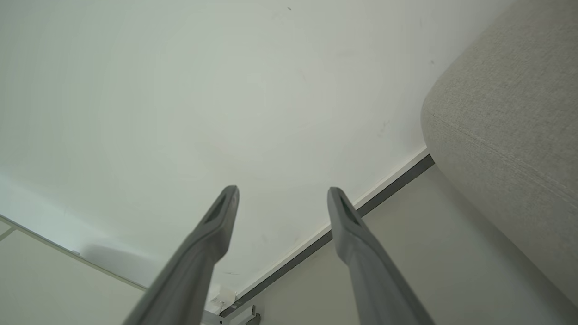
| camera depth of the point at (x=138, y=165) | 710 millimetres |
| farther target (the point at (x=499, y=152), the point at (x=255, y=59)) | The point at (x=255, y=59) |
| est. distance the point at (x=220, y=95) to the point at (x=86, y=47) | 349 millimetres |
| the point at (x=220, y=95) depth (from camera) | 611 millimetres |
